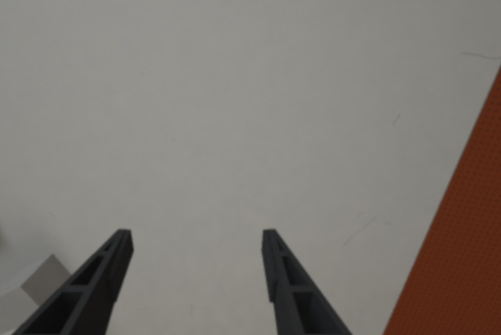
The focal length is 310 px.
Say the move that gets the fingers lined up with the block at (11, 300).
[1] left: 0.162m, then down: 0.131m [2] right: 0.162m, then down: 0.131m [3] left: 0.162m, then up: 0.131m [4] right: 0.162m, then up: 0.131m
[1] left: 0.162m, then down: 0.131m
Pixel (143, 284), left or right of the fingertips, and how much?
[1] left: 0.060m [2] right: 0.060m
[1] left: 0.060m
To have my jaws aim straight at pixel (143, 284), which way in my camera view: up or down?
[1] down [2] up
[1] down
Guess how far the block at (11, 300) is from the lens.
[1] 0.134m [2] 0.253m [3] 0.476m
[2] 0.253m
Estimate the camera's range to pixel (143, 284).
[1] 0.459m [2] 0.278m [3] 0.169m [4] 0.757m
[2] 0.278m
